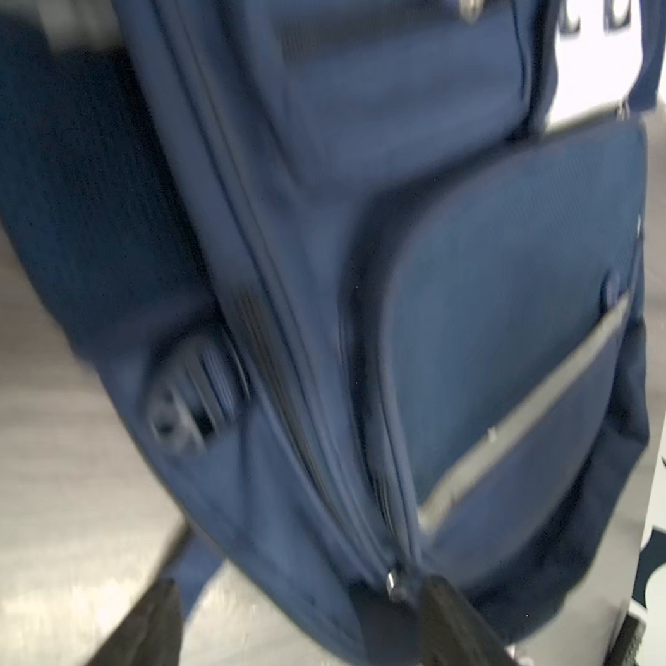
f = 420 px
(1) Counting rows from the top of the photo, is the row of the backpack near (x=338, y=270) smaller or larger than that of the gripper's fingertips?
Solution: smaller
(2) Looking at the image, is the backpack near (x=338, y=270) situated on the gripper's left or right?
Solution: right
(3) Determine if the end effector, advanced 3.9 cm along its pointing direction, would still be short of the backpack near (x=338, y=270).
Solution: yes
